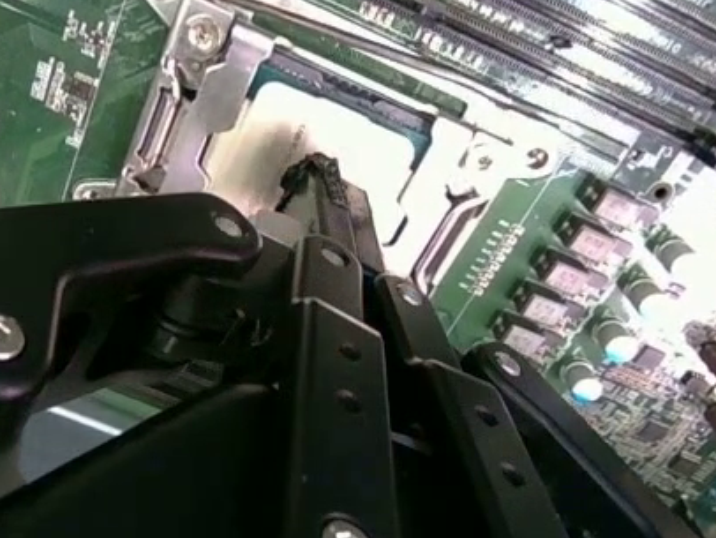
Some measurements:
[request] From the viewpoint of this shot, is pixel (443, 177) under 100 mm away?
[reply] no
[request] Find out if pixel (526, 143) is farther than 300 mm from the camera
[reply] no
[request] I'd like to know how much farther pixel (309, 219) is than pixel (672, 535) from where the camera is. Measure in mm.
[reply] about 43 mm
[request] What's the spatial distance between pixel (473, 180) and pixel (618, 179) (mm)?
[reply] about 36 mm
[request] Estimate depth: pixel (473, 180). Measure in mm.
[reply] about 169 mm
